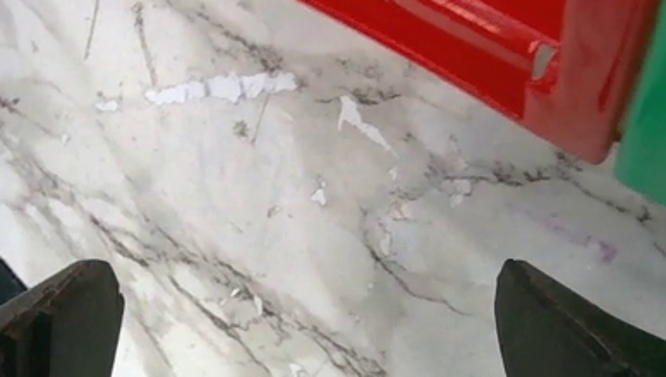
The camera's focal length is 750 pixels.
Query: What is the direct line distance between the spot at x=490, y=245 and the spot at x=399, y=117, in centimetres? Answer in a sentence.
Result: They're about 4cm apart.
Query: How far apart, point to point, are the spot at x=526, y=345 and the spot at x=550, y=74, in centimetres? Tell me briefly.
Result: Best guess: 5cm.
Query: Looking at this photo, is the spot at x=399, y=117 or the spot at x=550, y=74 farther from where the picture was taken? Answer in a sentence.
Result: The spot at x=399, y=117 is further.
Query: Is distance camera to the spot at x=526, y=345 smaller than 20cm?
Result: Yes
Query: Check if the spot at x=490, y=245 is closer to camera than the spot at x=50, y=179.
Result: Yes
